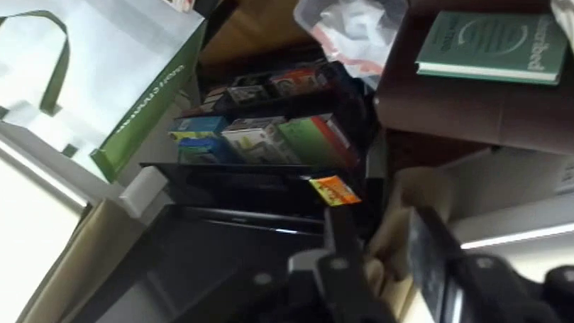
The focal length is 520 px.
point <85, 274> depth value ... 2.0m
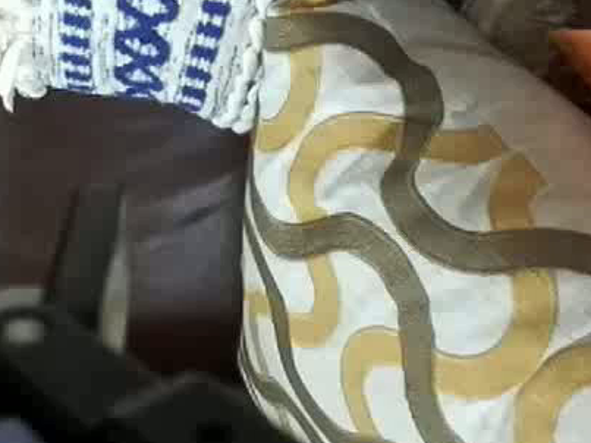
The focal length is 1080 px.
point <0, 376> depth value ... 0.1m
